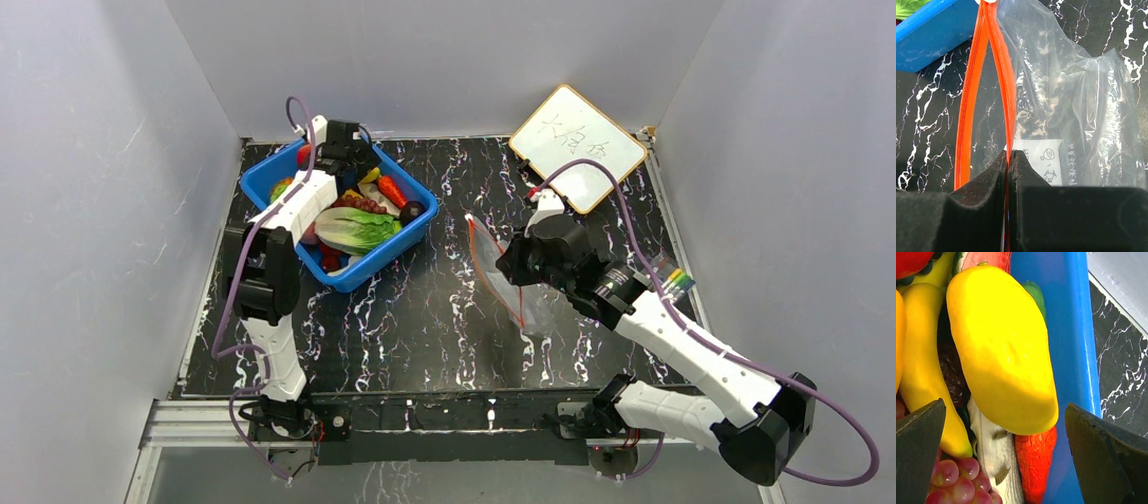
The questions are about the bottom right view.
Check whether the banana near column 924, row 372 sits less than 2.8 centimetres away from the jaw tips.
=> no
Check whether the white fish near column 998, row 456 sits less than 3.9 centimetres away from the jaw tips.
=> no
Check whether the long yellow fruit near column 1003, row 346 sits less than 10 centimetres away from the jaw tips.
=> yes
